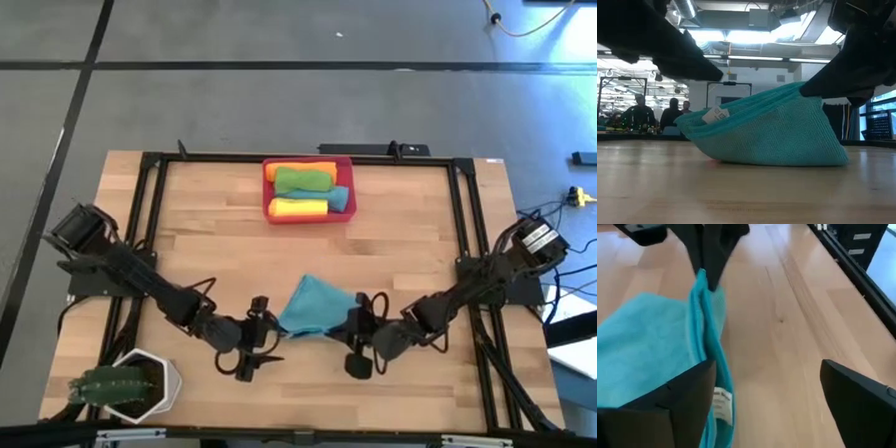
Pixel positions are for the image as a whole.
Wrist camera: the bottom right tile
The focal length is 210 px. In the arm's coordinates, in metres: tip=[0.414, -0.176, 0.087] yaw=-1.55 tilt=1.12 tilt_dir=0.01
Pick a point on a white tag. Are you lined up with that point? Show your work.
White tag: pixel (723, 405)
Where the gripper would land if lowered straight down: (760, 433)
Gap right in the picture ≈ -0.028 m
Gap up in the picture ≈ 0.006 m
Picture right, in the arm's axes = (cos(yaw), sin(yaw)) = (cos(-1.55), sin(-1.55)) = (0.021, -1.000)
Picture up, in the arm's axes = (-sin(yaw), cos(yaw)) = (1.000, 0.021)
Move = gap right × picture right + gap up × picture up = -0.028 × (0.021, -1.000) + 0.006 × (1.000, 0.021) = (0.005, 0.028) m
Goal = tip + move = (0.414, -0.176) + (0.005, 0.028) = (0.419, -0.148) m
Length of the move = √(0.005² + 0.028²) = 0.028 m
Lined up (within 0.02 m)? 0.028 ≥ 0.02, so no
